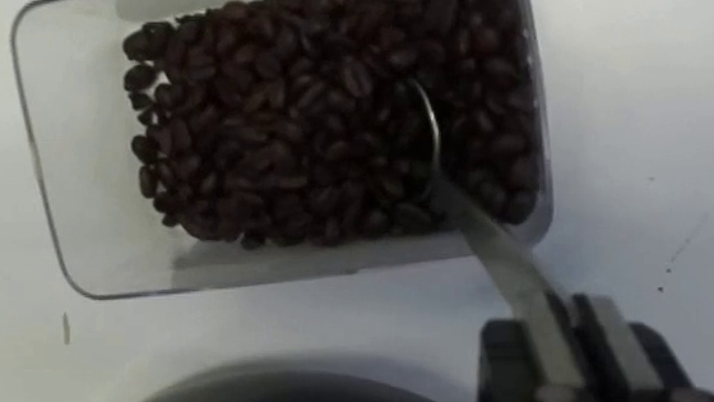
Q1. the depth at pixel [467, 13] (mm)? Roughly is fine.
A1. 267 mm

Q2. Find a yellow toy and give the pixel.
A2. not in this picture

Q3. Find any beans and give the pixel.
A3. [287, 129]

